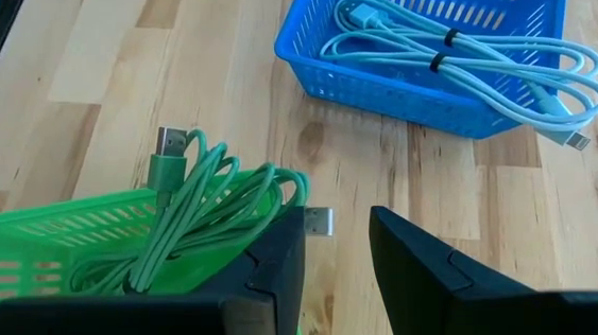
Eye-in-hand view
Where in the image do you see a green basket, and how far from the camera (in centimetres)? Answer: [60, 246], 21 cm
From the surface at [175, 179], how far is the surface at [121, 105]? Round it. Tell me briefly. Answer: ~14 cm
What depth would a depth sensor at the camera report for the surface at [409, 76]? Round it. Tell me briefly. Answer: Depth: 24 cm.
